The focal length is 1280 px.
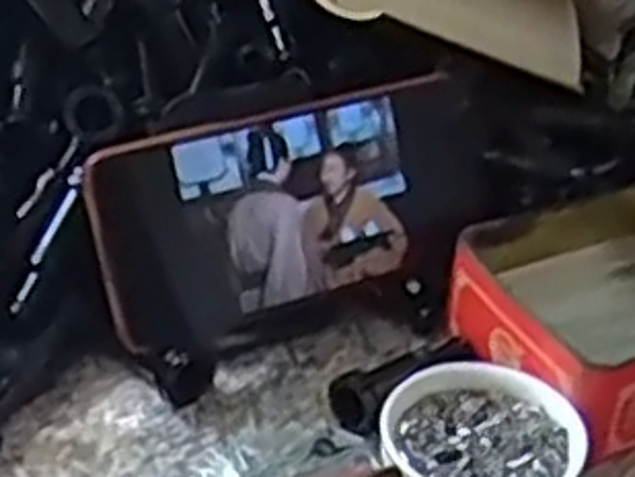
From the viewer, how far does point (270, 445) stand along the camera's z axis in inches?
19.18

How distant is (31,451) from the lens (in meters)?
0.48

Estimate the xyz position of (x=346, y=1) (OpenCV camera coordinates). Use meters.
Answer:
(0.013, -0.109, 0.597)

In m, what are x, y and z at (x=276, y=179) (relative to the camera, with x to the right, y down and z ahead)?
(-0.016, -0.023, 0.514)

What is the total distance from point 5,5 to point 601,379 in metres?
0.29

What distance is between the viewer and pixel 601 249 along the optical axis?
1.972ft

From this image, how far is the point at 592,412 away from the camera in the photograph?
469 mm

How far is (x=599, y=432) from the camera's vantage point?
1.546ft

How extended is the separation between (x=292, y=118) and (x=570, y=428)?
0.16 metres

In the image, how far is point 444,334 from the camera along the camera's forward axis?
54.2cm

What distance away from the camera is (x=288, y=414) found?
0.50 m

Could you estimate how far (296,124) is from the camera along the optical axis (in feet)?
1.69

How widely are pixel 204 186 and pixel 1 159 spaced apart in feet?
0.31

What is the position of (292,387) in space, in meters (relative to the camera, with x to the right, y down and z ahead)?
(-0.010, 0.060, 0.518)

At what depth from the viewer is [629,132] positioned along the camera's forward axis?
0.68 meters

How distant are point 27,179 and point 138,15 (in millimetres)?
97

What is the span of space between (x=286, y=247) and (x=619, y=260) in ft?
0.57

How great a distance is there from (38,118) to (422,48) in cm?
17.8
